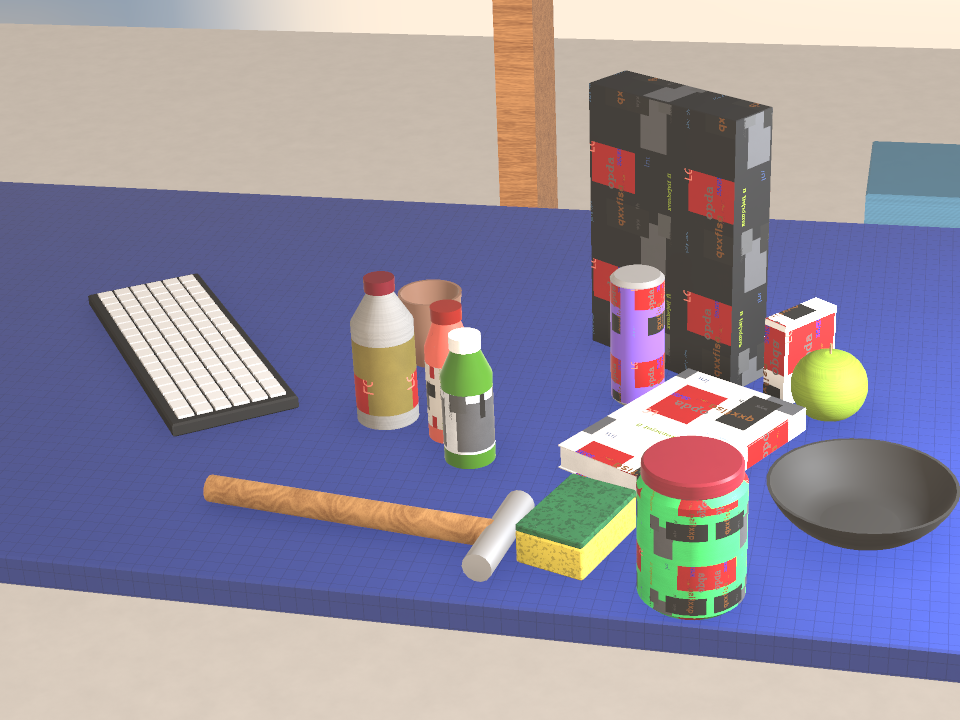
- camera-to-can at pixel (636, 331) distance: 174 cm
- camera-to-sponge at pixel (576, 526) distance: 151 cm
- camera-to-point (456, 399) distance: 165 cm
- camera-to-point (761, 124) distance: 170 cm
